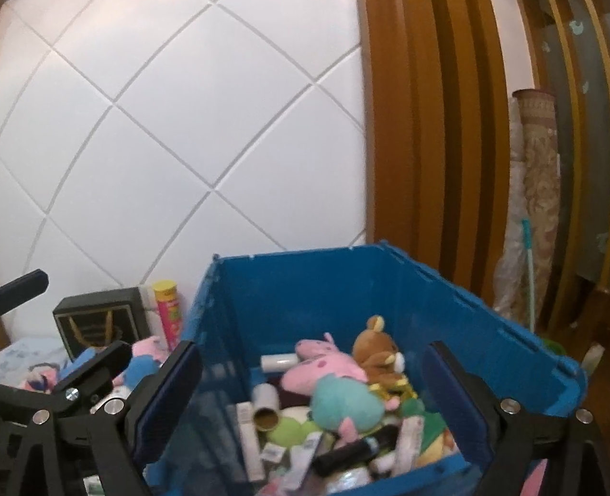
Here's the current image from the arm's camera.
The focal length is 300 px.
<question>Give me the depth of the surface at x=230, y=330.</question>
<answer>56.8 centimeters</answer>
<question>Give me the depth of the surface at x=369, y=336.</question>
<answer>56.2 centimeters</answer>
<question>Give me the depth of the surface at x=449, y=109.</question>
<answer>70.7 centimeters</answer>
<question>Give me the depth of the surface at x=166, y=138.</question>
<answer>72.6 centimeters</answer>
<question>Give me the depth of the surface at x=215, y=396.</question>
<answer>34.4 centimeters</answer>
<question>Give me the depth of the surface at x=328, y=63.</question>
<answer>74.9 centimeters</answer>
